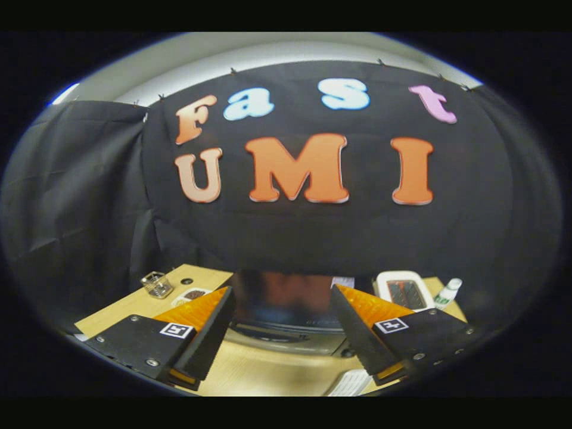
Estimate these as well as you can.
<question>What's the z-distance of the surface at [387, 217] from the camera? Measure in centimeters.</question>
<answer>68 cm.</answer>
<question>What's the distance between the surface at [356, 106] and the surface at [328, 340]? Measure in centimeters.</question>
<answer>86 cm.</answer>
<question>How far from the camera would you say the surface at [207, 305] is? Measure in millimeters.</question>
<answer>108 mm.</answer>
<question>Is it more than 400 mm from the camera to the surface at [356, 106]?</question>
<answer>Yep.</answer>
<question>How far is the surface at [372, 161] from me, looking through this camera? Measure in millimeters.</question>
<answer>659 mm.</answer>
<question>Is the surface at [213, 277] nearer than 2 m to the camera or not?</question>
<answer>Yep.</answer>
